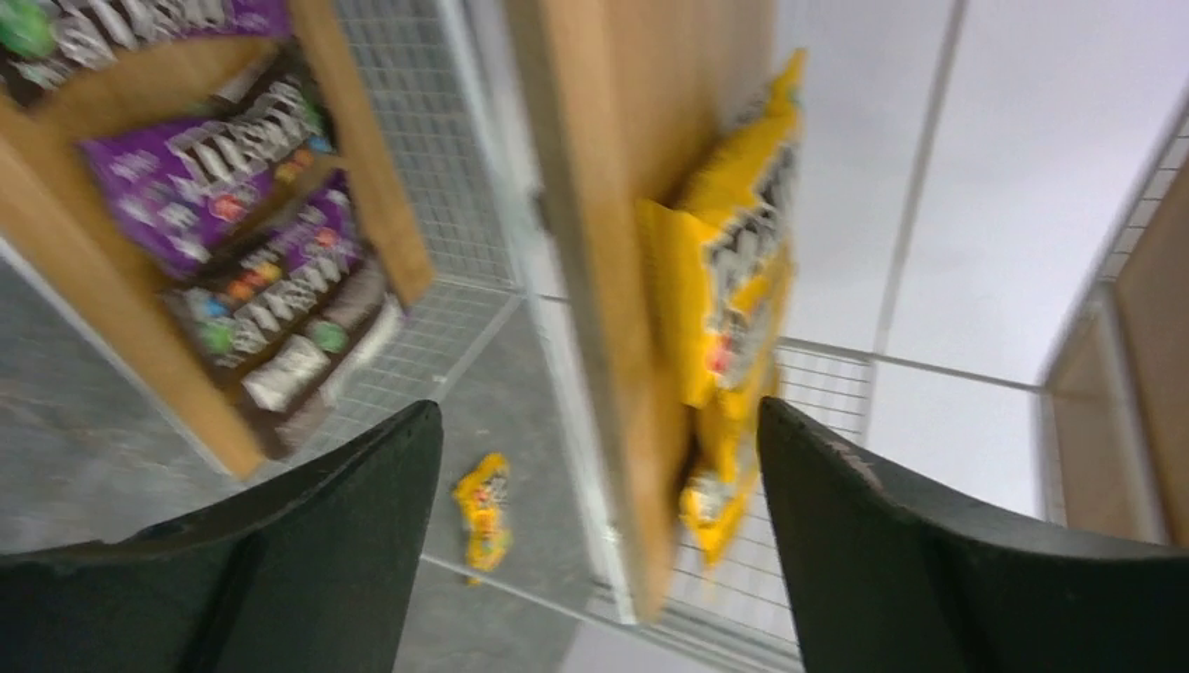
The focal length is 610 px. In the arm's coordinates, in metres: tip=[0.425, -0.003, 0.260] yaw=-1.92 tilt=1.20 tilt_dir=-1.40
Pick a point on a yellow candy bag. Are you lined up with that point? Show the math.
Yellow candy bag: at (715, 241)
Going straight down, the gripper lands at: (37, 289)
Gap right in the image ≈ 0.031 m
Gap up in the image ≈ 0.038 m
Image right, in the arm's axes = (cos(yaw), sin(yaw)) = (cos(-1.92), sin(-1.92)) = (-0.342, -0.940)
Image up, in the arm's axes = (-sin(yaw), cos(yaw)) = (0.940, -0.342)
Move = gap right × image right + gap up × image up = 0.031 × (-0.342, -0.940) + 0.038 × (0.940, -0.342) = (0.025, -0.042) m
New position = tip + move = (0.425, -0.003) + (0.025, -0.042) = (0.450, -0.045) m
Length of the move = √(0.025² + (-0.042)²) = 0.049 m
Lined up (within 0.02 m)? 0.049 ≥ 0.02, so no
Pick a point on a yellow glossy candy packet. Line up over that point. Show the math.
Yellow glossy candy packet: at (481, 491)
Going straight down, the gripper lands at: (37, 289)
Gap right in the image ≈ 0.257 m
Gap up in the image ≈ -0.276 m
Image right, in the arm's axes = (cos(yaw), sin(yaw)) = (cos(-1.92), sin(-1.92)) = (-0.342, -0.940)
Image up, in the arm's axes = (-sin(yaw), cos(yaw)) = (0.940, -0.342)
Move = gap right × image right + gap up × image up = 0.257 × (-0.342, -0.940) + (-0.276) × (0.940, -0.342) = (-0.347, -0.147) m
New position = tip + move = (0.425, -0.003) + (-0.347, -0.147) = (0.078, -0.150) m
Length of the move = √((-0.347)² + (-0.147)²) = 0.377 m
Lined up before moving (within 0.02 m)? 0.377 ≥ 0.02, so no
